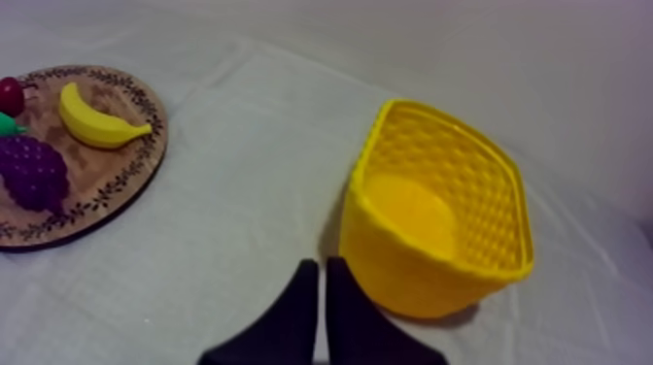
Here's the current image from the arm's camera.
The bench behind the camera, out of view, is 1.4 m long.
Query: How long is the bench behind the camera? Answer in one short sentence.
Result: The bench is 1.4 m long.
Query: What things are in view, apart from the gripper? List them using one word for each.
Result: Basket, plate, banana, grapes, cloth, and partly seen red and green items
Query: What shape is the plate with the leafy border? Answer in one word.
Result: Round
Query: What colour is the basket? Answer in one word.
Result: Yellow
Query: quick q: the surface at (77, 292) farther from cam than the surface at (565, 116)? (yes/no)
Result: No.
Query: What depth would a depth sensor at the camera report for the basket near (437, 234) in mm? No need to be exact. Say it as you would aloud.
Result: Four hundred thirty-three millimetres.
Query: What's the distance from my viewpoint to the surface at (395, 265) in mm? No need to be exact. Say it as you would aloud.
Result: Two hundred eighty-two millimetres.
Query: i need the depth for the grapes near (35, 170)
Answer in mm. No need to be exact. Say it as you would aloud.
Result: Two hundred fifty-eight millimetres.
